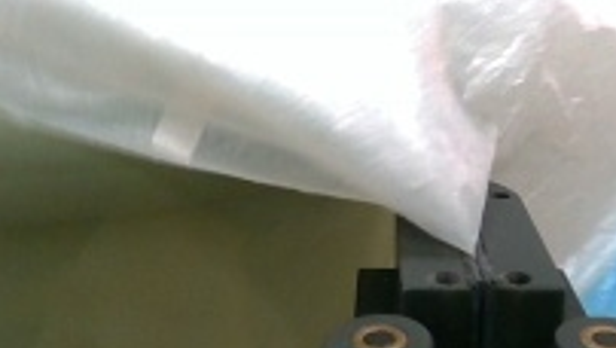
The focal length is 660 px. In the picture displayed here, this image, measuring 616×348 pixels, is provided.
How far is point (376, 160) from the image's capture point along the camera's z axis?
0.10 m

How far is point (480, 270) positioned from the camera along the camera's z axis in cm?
8.4

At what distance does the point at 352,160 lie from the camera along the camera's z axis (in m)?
0.10

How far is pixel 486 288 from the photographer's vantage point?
0.08 meters

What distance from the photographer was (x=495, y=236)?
9.1 centimetres

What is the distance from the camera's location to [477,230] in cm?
9.3

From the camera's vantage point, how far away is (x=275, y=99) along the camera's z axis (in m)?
0.10

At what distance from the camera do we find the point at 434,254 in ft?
0.29
